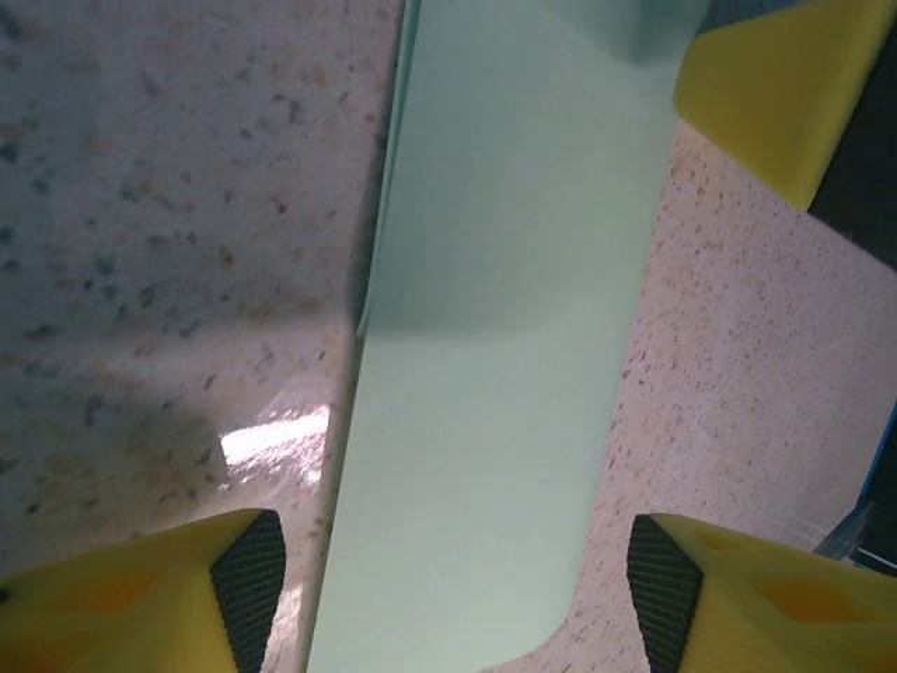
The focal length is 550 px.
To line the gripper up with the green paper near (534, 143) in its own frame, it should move 1.7 cm to the right and 5.5 cm up.
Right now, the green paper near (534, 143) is 8.6 cm from the gripper tips.
